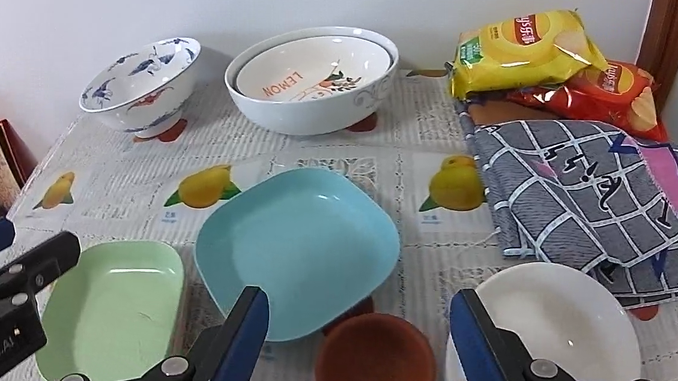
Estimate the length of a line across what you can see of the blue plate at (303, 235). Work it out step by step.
Actual size ≈ 14.3 cm
Opposite edges: (216, 303), (371, 199)
Size in pixels = √((371 − 216)² + (303 − 199)²) = 187 px
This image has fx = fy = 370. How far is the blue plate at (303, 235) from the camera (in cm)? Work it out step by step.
Distance = focal length × actual size ÷ size in pixels = 370 × 14.3 ÷ 187 = 28.3 cm
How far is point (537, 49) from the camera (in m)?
0.343
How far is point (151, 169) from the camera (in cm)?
37.9
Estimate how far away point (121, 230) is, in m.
0.319
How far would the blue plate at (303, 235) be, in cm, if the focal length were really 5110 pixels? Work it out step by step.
Distance = focal length × actual size ÷ size in pixels = 5110 × 14.3 ÷ 187 = 390.8 cm
